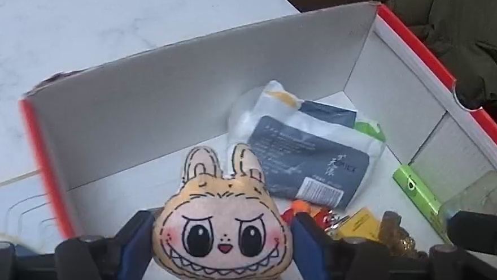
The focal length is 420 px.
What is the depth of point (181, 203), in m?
0.150
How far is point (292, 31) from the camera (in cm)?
30.3
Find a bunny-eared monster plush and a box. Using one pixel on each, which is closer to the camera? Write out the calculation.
Bunny-eared monster plush: pixel (223, 228), depth ≈ 14.5 cm
Box: pixel (114, 131), depth ≈ 28.3 cm
Comparison: 14.5 < 28.3
Closer to the camera: bunny-eared monster plush
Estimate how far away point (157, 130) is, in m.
0.308
